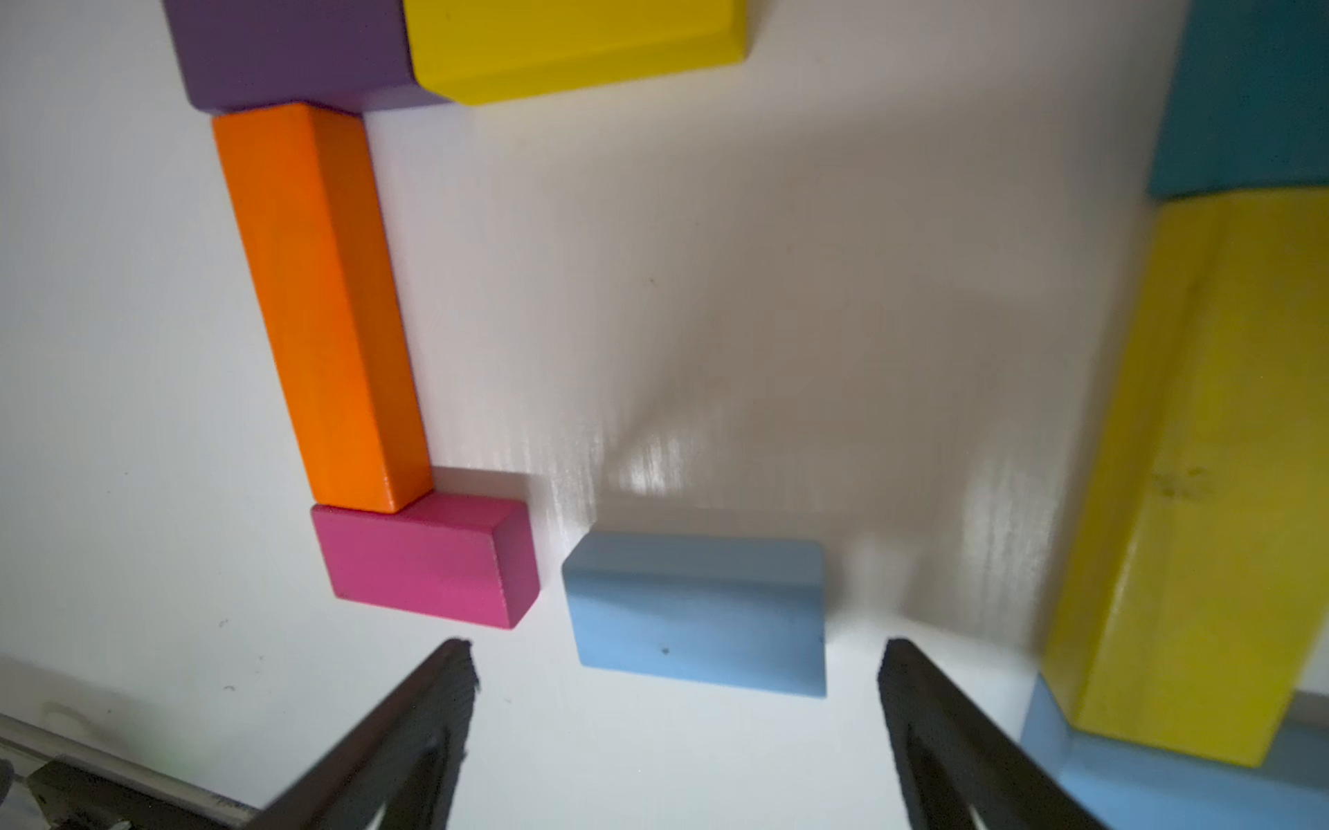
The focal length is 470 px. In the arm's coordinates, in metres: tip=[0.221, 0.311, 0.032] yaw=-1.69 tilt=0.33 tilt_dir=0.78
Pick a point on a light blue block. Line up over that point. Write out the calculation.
Light blue block: pixel (697, 619)
Going straight down, the gripper lands at: (684, 636)
Gap right in the picture ≈ 0.003 m
Gap up in the picture ≈ 0.004 m
Picture right, in the arm's axes = (cos(yaw), sin(yaw)) = (cos(-1.69), sin(-1.69)) = (-0.119, -0.993)
Picture up, in the arm's axes = (-sin(yaw), cos(yaw)) = (0.993, -0.119)
Move = gap right · picture right + gap up · picture up = 0.003 · (-0.119, -0.993) + 0.004 · (0.993, -0.119) = (0.004, -0.003) m
Target = tip + move = (0.221, 0.311) + (0.004, -0.003) = (0.225, 0.308) m
Length of the move = √(0.004² + (-0.003)²) = 0.005 m
Already lined up (within 0.02 m)? 0.005 < 0.02, so yes
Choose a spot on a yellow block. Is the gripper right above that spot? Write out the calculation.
Yellow block: pixel (574, 43)
Going straight down, the gripper lands at: (684, 636)
Gap right in the picture ≈ -0.021 m
Gap up in the picture ≈ 0.109 m
Picture right, in the arm's axes = (cos(yaw), sin(yaw)) = (cos(-1.69), sin(-1.69)) = (-0.119, -0.993)
Picture up, in the arm's axes = (-sin(yaw), cos(yaw)) = (0.993, -0.119)
Move = gap right · picture right + gap up · picture up = -0.021 · (-0.119, -0.993) + 0.109 · (0.993, -0.119) = (0.111, 0.008) m
Target = tip + move = (0.221, 0.311) + (0.111, 0.008) = (0.332, 0.319) m
Length of the move = √(0.111² + 0.008²) = 0.111 m
Lined up (within 0.02 m)? 0.111 ≥ 0.02, so no
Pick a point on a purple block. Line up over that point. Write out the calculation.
Purple block: pixel (288, 51)
Going straight down, the gripper lands at: (684, 636)
Gap right in the picture ≈ -0.085 m
Gap up in the picture ≈ 0.115 m
Picture right, in the arm's axes = (cos(yaw), sin(yaw)) = (cos(-1.69), sin(-1.69)) = (-0.119, -0.993)
Picture up, in the arm's axes = (-sin(yaw), cos(yaw)) = (0.993, -0.119)
Move = gap right · picture right + gap up · picture up = -0.085 · (-0.119, -0.993) + 0.115 · (0.993, -0.119) = (0.124, 0.071) m
Target = tip + move = (0.221, 0.311) + (0.124, 0.071) = (0.345, 0.382) m
Length of the move = √(0.124² + 0.071²) = 0.143 m
Already lined up (within 0.02 m)? 0.143 ≥ 0.02, so no
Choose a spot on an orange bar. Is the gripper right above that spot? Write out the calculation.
Orange bar: pixel (324, 302)
Going straight down, the gripper lands at: (684, 636)
Gap right in the picture ≈ -0.088 m
Gap up in the picture ≈ 0.067 m
Picture right, in the arm's axes = (cos(yaw), sin(yaw)) = (cos(-1.69), sin(-1.69)) = (-0.119, -0.993)
Picture up, in the arm's axes = (-sin(yaw), cos(yaw)) = (0.993, -0.119)
Move = gap right · picture right + gap up · picture up = -0.088 · (-0.119, -0.993) + 0.067 · (0.993, -0.119) = (0.077, 0.079) m
Target = tip + move = (0.221, 0.311) + (0.077, 0.079) = (0.298, 0.390) m
Length of the move = √(0.077² + 0.079²) = 0.110 m
Lined up (within 0.02 m)? 0.110 ≥ 0.02, so no
